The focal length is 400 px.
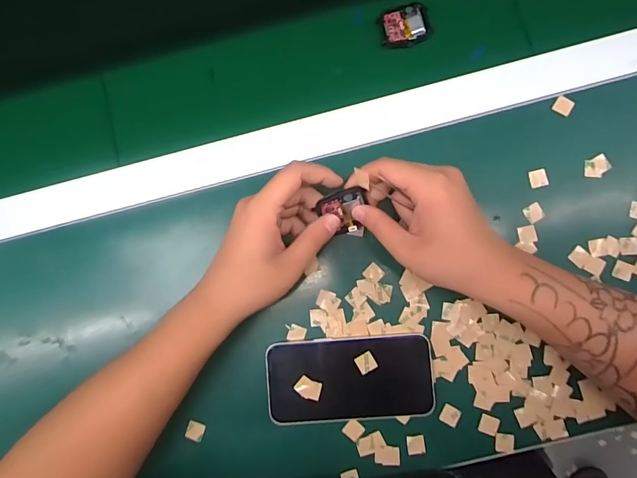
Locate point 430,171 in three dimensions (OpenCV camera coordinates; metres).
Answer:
(0.081, -0.049, 0.290)

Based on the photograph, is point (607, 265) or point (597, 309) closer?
point (597, 309)

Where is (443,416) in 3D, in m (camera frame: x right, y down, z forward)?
(0.112, 0.160, 0.362)

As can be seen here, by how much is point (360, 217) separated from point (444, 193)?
75 millimetres

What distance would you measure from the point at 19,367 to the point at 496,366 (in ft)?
1.47

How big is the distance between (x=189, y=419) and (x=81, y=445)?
0.09 m

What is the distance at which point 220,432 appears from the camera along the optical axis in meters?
0.38

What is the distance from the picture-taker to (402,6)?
0.38 metres

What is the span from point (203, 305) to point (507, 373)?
27.0 centimetres

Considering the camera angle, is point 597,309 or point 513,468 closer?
point 597,309

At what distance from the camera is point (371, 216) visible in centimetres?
32.7

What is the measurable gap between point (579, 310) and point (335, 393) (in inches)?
8.04

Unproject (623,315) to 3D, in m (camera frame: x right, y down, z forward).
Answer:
(0.220, 0.055, 0.291)

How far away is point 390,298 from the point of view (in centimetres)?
36.7

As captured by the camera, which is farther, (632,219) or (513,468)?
(513,468)

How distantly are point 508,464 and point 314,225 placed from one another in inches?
15.91

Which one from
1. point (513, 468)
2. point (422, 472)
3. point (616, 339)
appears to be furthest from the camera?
point (513, 468)

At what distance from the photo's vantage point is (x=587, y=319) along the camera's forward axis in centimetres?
29.0

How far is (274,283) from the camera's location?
31.0 centimetres

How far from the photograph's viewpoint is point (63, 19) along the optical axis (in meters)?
0.76

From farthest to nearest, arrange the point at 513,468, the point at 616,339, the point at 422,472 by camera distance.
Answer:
the point at 513,468 → the point at 422,472 → the point at 616,339

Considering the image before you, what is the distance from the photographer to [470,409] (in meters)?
0.36

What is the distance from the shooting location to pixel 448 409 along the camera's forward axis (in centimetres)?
36.2
